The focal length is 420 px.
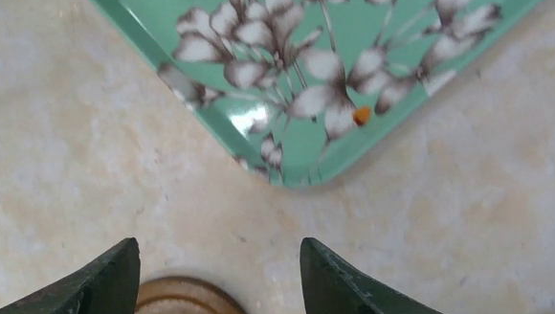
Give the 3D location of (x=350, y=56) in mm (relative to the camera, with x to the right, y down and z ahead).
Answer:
(43, -60, 261)

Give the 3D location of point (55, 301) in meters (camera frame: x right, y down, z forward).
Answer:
(-0.046, 0.030, 0.080)

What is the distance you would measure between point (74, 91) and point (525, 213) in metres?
0.298

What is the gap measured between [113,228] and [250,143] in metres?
0.110

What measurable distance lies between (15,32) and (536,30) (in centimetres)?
32.5

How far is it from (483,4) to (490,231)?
0.445 feet

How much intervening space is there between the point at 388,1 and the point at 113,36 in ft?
0.564

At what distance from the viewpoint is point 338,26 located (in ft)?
0.852

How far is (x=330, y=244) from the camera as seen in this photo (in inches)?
10.64

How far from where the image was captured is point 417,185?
269 mm

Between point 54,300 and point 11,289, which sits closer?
point 54,300

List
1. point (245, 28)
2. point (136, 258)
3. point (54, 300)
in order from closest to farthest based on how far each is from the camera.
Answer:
point (54, 300) → point (136, 258) → point (245, 28)

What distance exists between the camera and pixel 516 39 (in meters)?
0.265

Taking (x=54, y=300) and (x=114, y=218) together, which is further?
(x=114, y=218)

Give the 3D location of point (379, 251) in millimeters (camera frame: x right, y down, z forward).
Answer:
(65, 61, 270)

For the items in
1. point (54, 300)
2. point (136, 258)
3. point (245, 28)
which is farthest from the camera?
point (245, 28)

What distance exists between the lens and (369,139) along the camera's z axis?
9.95 inches

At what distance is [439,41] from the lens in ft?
0.855

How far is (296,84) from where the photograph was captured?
26.1cm

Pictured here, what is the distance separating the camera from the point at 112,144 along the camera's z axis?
267 millimetres

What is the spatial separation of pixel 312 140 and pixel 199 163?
0.074 meters

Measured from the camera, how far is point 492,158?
268 mm

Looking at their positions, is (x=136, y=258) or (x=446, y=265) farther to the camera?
(x=446, y=265)
